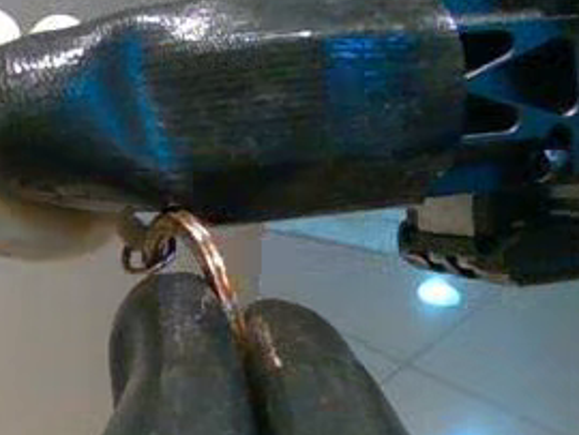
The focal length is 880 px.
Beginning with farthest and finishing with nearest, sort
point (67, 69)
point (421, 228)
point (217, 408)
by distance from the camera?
point (421, 228)
point (67, 69)
point (217, 408)

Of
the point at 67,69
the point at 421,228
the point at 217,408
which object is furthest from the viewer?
the point at 421,228

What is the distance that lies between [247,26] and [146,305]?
0.118 feet

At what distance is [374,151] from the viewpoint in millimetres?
108

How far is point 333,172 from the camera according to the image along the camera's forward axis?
10.8cm

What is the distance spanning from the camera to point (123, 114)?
99 mm

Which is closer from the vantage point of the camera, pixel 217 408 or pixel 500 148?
pixel 217 408

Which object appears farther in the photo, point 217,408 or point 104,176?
point 104,176

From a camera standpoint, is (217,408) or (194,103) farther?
(194,103)

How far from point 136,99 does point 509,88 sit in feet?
0.16

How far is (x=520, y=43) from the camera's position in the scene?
0.382ft

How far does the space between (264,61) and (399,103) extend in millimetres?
17

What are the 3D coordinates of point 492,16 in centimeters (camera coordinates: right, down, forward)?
(2.5, -2.6, 11.7)

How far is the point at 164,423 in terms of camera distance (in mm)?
69

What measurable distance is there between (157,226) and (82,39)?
0.03 m

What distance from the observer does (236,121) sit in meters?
0.10

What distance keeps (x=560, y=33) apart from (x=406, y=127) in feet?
0.09

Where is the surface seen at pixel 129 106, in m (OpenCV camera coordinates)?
(-0.018, -0.013, 0.100)

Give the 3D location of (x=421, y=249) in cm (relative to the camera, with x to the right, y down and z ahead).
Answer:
(2.1, 0.5, 14.8)

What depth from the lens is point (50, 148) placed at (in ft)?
0.33

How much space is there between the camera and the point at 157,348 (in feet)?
0.30

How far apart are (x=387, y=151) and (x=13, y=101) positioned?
45 mm

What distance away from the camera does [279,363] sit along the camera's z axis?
94 millimetres
